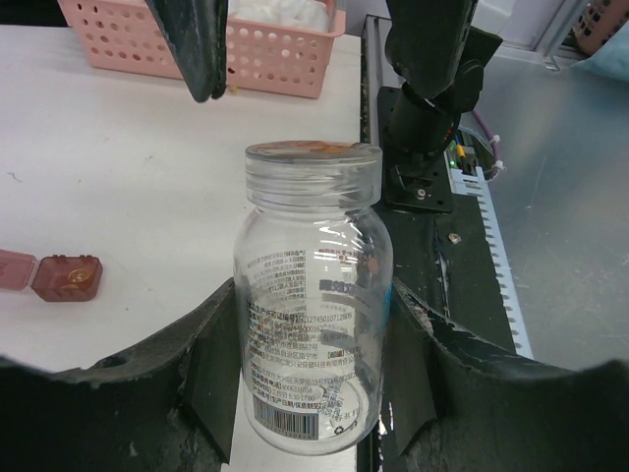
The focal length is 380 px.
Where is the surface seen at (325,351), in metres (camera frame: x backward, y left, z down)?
(-0.105, -0.001, 0.032)

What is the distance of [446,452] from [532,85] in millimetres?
616

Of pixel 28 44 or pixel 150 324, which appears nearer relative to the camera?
pixel 150 324

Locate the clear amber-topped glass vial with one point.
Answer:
(313,285)

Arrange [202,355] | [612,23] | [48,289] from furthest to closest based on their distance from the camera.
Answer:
[612,23] > [48,289] > [202,355]

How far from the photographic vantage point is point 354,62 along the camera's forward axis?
52.9cm

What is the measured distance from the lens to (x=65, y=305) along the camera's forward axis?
0.886 feet

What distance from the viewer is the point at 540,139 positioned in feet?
1.557

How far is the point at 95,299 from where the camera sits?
0.276 m

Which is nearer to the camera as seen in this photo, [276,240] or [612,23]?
[276,240]

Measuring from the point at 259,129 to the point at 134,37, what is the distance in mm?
163

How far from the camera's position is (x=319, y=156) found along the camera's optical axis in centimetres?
9.4

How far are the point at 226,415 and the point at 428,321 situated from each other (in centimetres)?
6.4

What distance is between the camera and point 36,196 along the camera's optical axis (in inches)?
12.62

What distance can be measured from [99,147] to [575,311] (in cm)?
45.8

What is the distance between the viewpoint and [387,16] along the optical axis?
2.017 ft

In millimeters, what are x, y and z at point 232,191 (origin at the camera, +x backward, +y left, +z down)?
(-356, 82, -41)

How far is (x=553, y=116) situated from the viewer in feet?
1.675
